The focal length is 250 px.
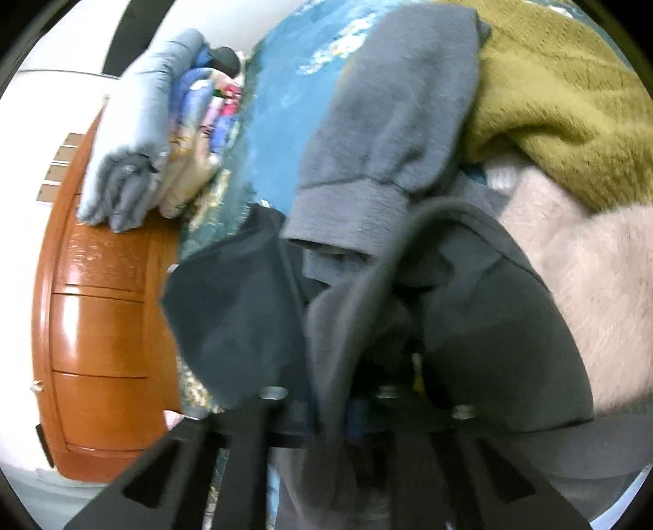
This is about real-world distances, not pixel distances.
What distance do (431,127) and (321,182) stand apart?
0.259 ft

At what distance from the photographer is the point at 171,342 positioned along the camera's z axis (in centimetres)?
75.1

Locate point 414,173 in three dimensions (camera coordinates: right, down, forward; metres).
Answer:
(0.051, -0.059, 0.129)

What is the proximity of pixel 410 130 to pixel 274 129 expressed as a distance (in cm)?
43.9

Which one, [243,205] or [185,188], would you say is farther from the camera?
[185,188]

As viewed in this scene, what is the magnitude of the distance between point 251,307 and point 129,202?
598 millimetres

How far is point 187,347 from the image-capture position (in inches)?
13.10

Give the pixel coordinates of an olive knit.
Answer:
(571, 102)

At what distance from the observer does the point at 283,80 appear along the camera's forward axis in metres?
0.48

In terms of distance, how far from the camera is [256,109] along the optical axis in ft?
1.82

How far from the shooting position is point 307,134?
1.233ft

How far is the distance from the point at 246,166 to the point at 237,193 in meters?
0.07

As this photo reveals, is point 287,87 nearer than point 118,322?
Yes

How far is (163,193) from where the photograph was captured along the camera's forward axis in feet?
2.18

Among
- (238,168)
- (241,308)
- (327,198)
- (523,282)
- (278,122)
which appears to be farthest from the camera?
(238,168)

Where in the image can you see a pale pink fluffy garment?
(591, 285)

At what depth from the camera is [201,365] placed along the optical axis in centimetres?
32.2

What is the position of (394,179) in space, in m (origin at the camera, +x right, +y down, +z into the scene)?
(0.040, -0.056, 0.132)

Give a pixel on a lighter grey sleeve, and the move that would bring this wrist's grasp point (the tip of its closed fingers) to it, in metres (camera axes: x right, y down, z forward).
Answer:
(392, 122), offset (0.038, -0.128, -0.005)

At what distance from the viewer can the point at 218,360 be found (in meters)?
0.32
